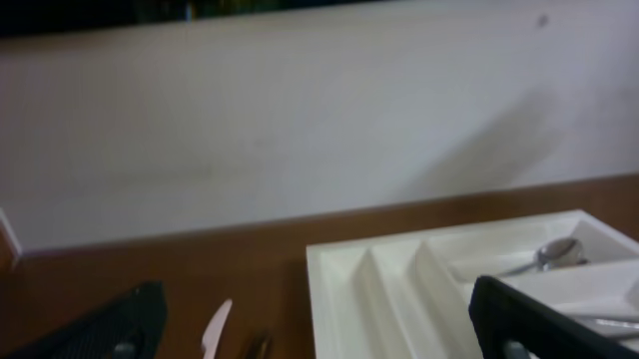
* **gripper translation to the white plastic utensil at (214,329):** Left: 13.9 centimeters, then down: 28.7 centimeters, then forward: 22.0 centimeters.
